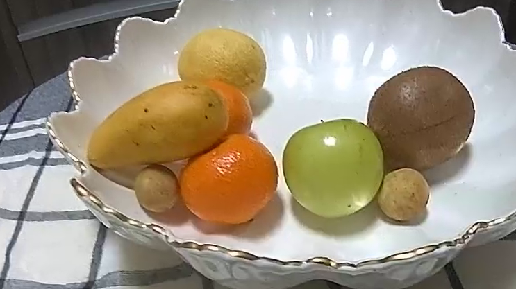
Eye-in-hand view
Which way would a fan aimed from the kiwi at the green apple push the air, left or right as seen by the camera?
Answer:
left
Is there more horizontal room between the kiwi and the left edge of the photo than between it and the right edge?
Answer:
yes
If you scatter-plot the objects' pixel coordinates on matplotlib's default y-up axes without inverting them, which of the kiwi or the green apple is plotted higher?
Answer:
the green apple
